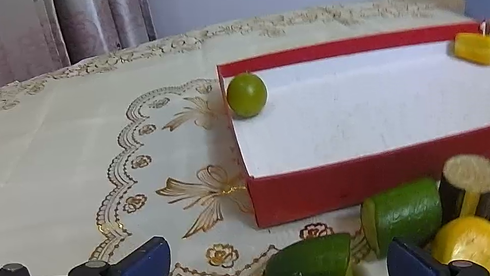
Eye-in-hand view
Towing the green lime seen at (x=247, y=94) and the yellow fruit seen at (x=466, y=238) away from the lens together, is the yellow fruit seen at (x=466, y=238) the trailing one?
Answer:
yes
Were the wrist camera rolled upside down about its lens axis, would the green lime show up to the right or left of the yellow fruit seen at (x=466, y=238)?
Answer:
right
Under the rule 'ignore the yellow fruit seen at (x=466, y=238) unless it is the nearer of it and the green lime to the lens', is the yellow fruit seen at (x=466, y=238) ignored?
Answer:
no
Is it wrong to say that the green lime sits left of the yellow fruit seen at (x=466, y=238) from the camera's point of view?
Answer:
no
